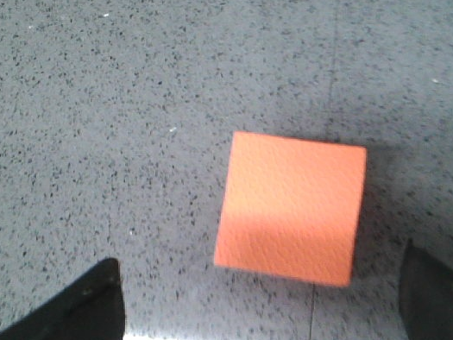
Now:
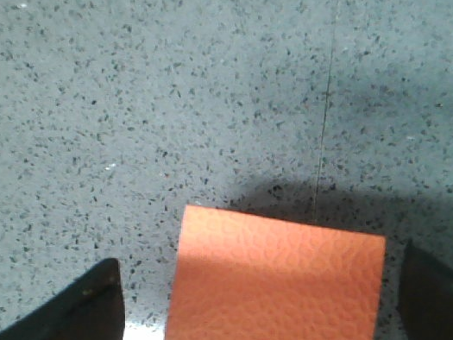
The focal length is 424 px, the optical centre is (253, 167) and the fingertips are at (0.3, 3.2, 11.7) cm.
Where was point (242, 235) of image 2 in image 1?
[271, 150]
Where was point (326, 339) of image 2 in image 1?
[327, 212]
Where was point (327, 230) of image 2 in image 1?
[328, 145]
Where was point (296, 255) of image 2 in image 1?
[307, 161]
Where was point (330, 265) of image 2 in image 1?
[330, 166]
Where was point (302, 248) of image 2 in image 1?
[311, 156]
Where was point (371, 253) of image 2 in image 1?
[357, 159]
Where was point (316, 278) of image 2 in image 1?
[320, 175]
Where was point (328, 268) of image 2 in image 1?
[328, 168]
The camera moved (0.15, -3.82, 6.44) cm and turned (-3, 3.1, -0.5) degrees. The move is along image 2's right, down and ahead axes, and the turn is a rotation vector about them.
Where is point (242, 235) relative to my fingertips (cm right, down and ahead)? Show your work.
Same point in image 1: (271, 150)
Lens distortion: small
With the camera's turn undone = (271, 150) rotated by (3, -3.1, 0.5) degrees = (248, 128)
Parallax in y = 128 - 235 = -107 px
Pixels from centre = 128 - 167 = -39 px
Depth = (focal length * move down - pixels from centre * move ahead) / parallax = (424 * (-3.82) - (-39) * 6.44) / (-107) = (-1619.68 - (-251.16)) / (-107) = -1368.52 / (-107) = 12.8 cm
Right of the camera = (x - centre x) * depth / focal length = (242 - 253) * 12.8 / 424 = -0.3 cm
Down from the camera = (y - centre y) * depth / focal length = (235 - 167) * 12.8 / 424 = 2.1 cm
Offset = (right, down, depth) - fingertips = (-0.3, 2.1, 12.8) - (0.3, 3.2, 11.7) = (-0.6, -1.1, 1.1) cm
Between the fingers? maybe
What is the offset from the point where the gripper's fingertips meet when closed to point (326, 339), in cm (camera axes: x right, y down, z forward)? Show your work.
Same point in image 1: (327, 212)
Lens distortion: small
With the camera's turn undone = (327, 212) rotated by (3, -3.1, 0.5) degrees = (303, 190)
Parallax in y = 190 - 339 = -149 px
Pixels from centre = 190 - 167 = 23 px
Depth = (focal length * move down - pixels from centre * move ahead) / parallax = (424 * (-3.82) - 23 * 6.44) / (-149) = (-1619.68 - 148.12) / (-149) = -1767.8 / (-149) = 11.9 cm
Right of the camera = (x - centre x) * depth / focal length = (326 - 253) * 11.9 / 424 = 2.0 cm
Down from the camera = (y - centre y) * depth / focal length = (339 - 167) * 11.9 / 424 = 4.8 cm
Offset = (right, down, depth) - fingertips = (2.0, 4.8, 11.9) - (0.3, 3.2, 11.7) = (1.7, 1.6, 0.2) cm
Between the fingers? maybe
